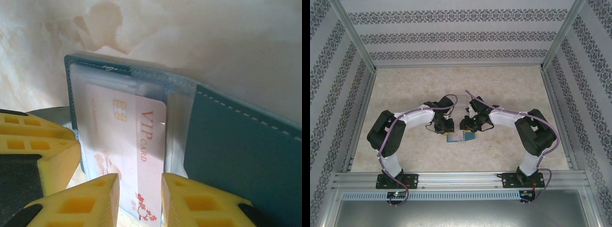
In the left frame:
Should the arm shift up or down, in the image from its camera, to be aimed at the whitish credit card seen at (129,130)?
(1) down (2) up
2
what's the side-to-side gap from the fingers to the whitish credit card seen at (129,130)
left 0.6 centimetres
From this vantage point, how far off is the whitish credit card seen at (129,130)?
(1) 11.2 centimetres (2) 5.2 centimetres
1
